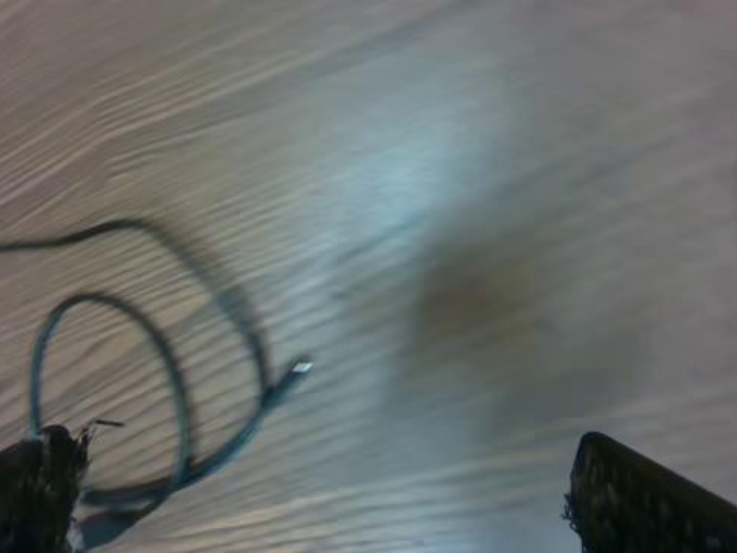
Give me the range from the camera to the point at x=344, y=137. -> around 249 millimeters
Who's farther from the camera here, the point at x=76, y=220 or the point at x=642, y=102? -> the point at x=76, y=220
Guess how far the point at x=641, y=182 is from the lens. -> around 233 millimeters
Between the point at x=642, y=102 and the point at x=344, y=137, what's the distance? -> around 136 millimeters
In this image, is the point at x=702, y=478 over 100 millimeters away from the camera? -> yes
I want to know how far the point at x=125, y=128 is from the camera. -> around 264 millimeters
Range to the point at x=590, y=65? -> around 231 millimeters
